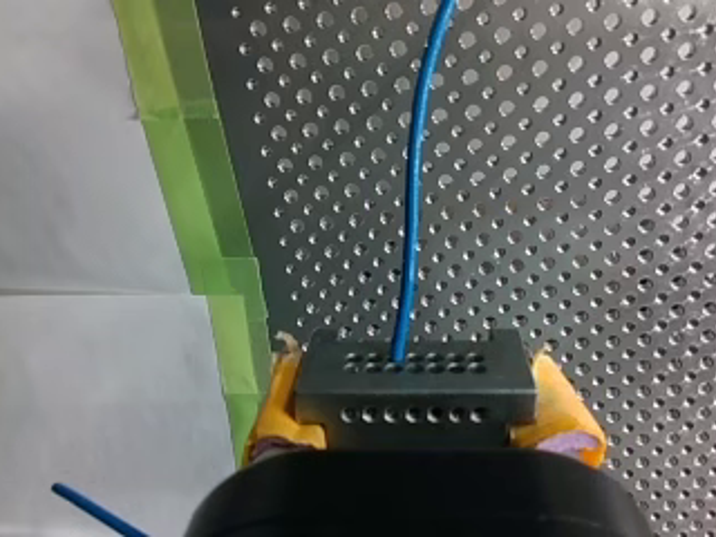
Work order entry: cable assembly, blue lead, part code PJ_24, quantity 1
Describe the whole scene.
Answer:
A shiny metal surface full of round holes fills the right side, while white sheets edged with strips of green tape cover the left. At the bottom, a dark grey block with rows of holes sits between two orange-yellow wrapped pieces, above a rounded black shape. A blue cable runs up from the block, and the end of another blue cable shows at the lower left.
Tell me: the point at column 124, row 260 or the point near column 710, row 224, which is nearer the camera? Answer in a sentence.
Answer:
Between the point at column 124, row 260 and the point near column 710, row 224, the one more in the foreground is the point near column 710, row 224.
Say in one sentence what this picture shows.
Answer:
A wrist or gripper camera looks past a black rounded edge at a dark grey block with rows of holes and a blue cable, over a perforated metal surface.
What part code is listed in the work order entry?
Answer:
PJ_24
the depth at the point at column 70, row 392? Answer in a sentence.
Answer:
From the viewpoint of this photo, the point at column 70, row 392 is 53.8 cm away.
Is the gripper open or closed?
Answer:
It looks closed on the dark grey block, with an orange-yellow padded finger on each side.
